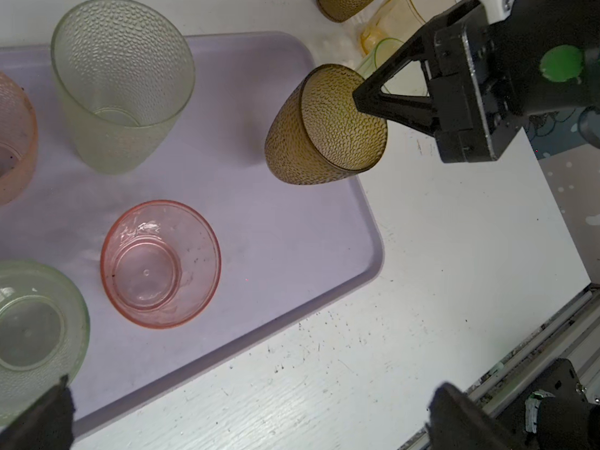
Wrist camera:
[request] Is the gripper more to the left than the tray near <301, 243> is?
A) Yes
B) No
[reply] A
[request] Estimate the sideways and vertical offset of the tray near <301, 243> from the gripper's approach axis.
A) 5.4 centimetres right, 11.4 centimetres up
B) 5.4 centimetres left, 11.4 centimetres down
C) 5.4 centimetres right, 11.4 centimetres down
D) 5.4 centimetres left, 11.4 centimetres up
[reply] C
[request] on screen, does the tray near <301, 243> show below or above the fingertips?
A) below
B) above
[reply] B
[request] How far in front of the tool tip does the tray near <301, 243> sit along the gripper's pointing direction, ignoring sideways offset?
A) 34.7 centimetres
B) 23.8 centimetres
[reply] B
